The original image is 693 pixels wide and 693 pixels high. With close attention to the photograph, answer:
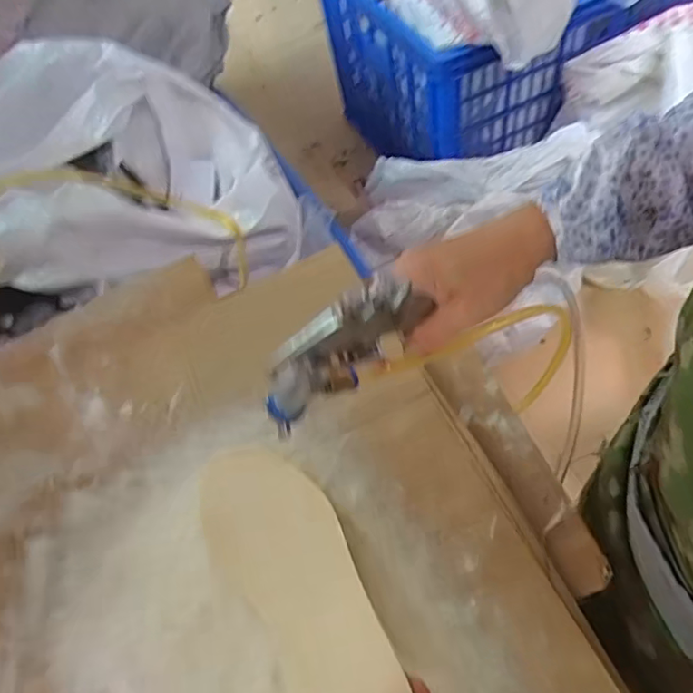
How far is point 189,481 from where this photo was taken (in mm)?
478

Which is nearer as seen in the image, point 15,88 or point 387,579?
point 387,579

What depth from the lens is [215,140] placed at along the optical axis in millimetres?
826

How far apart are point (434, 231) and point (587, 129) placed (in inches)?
14.45

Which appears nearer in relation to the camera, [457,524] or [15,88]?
[457,524]

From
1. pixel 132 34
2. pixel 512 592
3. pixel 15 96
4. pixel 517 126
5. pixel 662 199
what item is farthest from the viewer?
pixel 517 126

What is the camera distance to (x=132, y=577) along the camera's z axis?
1.446ft

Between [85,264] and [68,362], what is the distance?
200 millimetres

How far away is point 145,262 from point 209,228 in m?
0.09

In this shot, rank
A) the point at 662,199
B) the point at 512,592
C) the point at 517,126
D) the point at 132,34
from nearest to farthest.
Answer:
the point at 662,199, the point at 512,592, the point at 132,34, the point at 517,126

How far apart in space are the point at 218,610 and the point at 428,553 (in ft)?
0.55

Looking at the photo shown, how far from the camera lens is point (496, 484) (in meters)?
0.44

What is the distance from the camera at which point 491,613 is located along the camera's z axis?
38.7 centimetres

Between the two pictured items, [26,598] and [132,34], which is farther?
[132,34]

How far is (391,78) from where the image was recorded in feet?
4.89

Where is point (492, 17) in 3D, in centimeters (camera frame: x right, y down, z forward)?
(28.0, -62.5, 111.4)

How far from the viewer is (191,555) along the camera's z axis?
17.50 inches

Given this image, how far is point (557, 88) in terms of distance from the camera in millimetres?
1363

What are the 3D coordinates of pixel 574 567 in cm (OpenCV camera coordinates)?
(18.0, 17.4, 43.0)

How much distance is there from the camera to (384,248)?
1325mm

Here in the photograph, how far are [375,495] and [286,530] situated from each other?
0.08 meters

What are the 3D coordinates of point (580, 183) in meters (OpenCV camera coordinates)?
(0.141, -0.097, 0.345)

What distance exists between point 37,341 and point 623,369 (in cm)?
122.1
